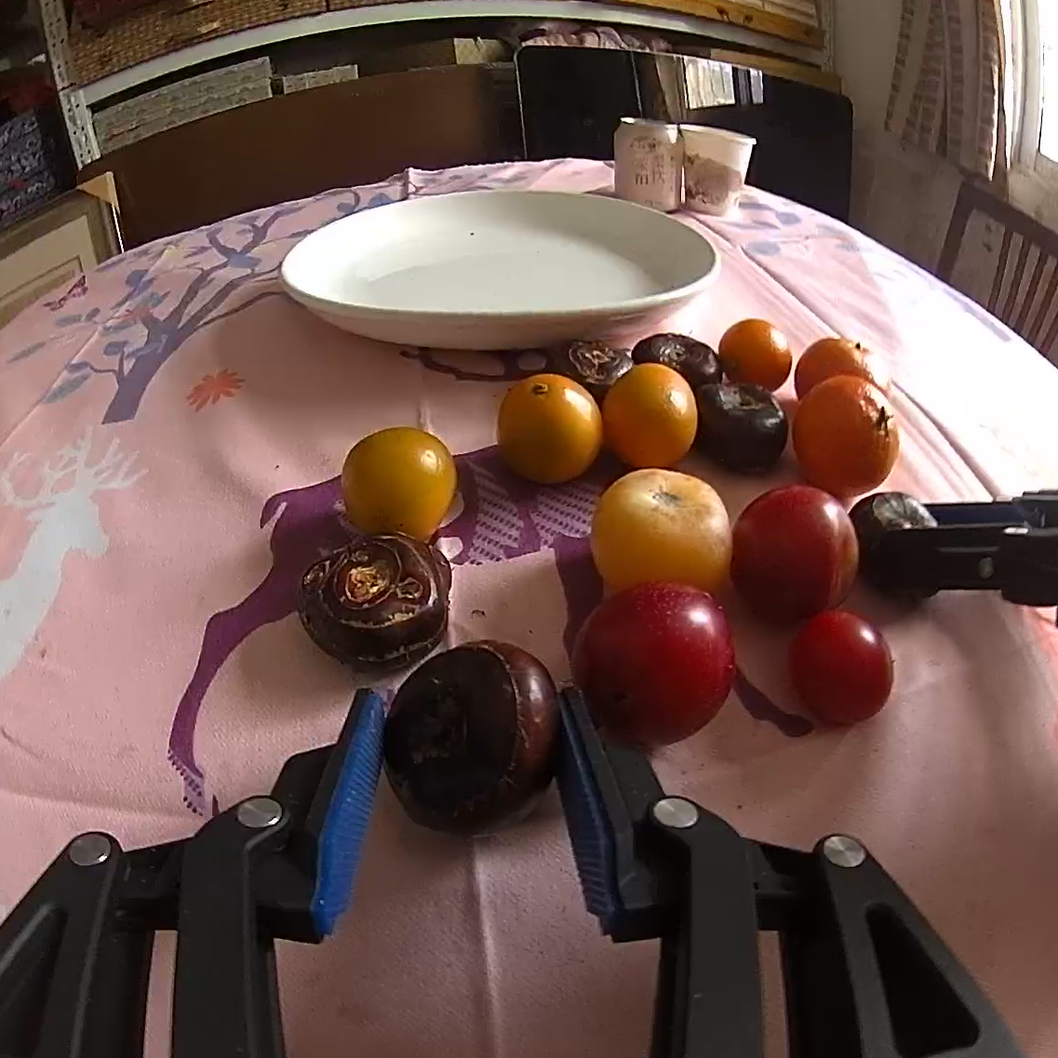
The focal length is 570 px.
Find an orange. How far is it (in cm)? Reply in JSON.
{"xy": [650, 421], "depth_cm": 18.4}
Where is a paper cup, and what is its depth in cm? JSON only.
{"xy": [717, 155], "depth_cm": 38.0}
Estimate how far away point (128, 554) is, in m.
0.194
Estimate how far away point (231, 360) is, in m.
0.283
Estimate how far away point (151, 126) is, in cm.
79.6
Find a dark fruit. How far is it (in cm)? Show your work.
Location: (470, 723)
Edge pixels: (462, 833), (477, 643)
Apparent size = sqrt((477 - 462)^2 + (833 - 643)^2) = 191 px
Actual size ≈ 3.9 cm
Depth = focal length * actual size / apparent size = 570 * 3.9 / 191 = 11.6 cm
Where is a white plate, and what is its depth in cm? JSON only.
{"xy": [470, 269], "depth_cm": 33.0}
